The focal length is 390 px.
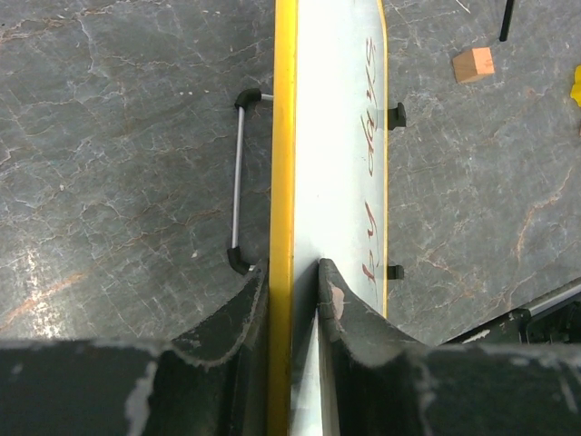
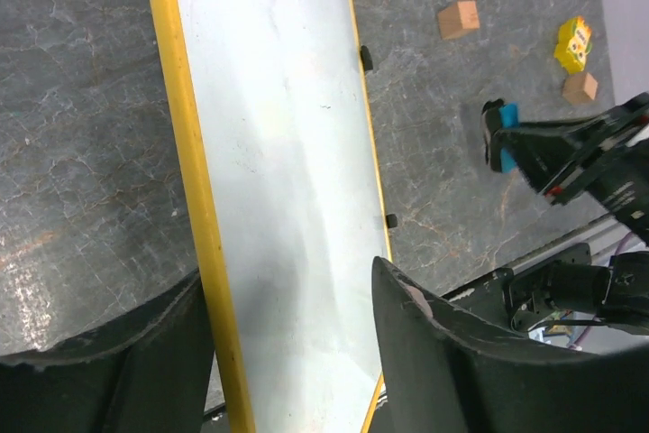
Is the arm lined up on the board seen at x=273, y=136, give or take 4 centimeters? yes
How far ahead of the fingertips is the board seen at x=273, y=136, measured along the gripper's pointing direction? about 4 centimeters
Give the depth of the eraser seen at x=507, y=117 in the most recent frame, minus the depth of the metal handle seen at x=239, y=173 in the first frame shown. 7 centimeters
